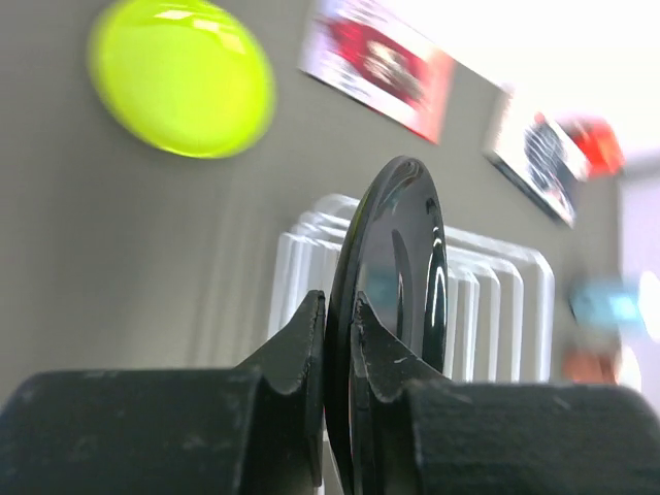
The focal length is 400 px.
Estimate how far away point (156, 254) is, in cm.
35.0
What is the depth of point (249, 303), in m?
0.390
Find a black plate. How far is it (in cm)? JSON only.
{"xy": [393, 258], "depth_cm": 20.7}
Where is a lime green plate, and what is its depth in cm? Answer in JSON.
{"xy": [182, 74], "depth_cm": 36.8}
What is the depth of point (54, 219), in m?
0.313
